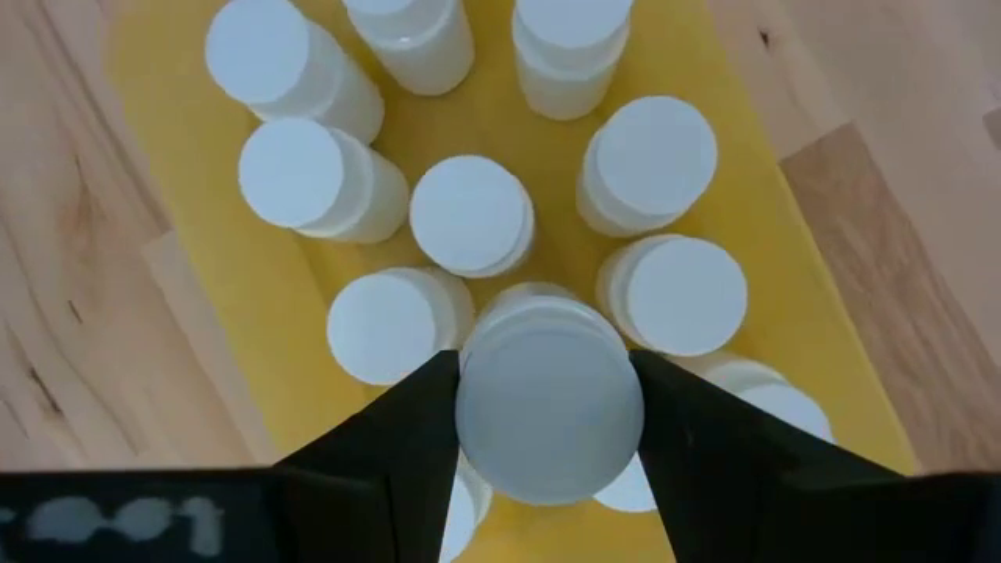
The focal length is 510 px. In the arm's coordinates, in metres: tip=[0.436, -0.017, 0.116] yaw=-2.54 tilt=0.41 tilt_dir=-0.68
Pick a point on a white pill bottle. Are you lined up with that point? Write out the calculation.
White pill bottle: at (546, 408)
Where the gripper would land: (551, 375)
Gap right in the picture ≈ 0.000 m
Gap up in the picture ≈ -0.004 m
Picture right, in the arm's axes = (cos(yaw), sin(yaw)) = (cos(-2.54), sin(-2.54)) = (-0.824, -0.566)
Picture up, in the arm's axes = (-sin(yaw), cos(yaw)) = (0.566, -0.824)
Move = gap right × picture right + gap up × picture up = 0.000 × (-0.824, -0.566) + (-0.004) × (0.566, -0.824) = (-0.002, 0.003) m
Target = tip + move = (0.436, -0.017) + (-0.002, 0.003) = (0.434, -0.014) m
Length of the move = √((-0.002)² + 0.003²) = 0.004 m
Lined up (within 0.02 m)? 0.004 < 0.02, so yes
